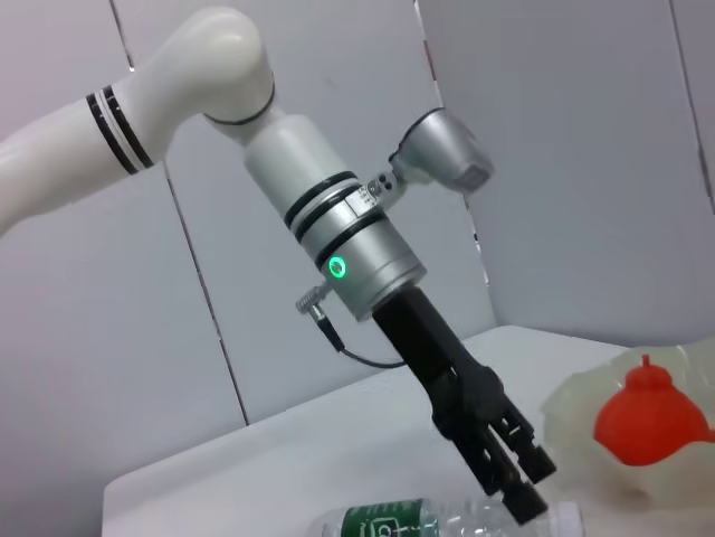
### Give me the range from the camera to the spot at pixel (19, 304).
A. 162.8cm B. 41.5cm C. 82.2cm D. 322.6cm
C

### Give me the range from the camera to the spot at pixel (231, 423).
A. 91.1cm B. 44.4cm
A

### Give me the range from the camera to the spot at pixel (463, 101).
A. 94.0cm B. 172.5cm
A

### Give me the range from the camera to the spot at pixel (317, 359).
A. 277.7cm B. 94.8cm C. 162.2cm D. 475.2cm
B

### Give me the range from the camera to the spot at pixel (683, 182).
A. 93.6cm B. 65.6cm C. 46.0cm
B

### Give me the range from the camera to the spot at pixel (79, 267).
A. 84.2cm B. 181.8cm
A

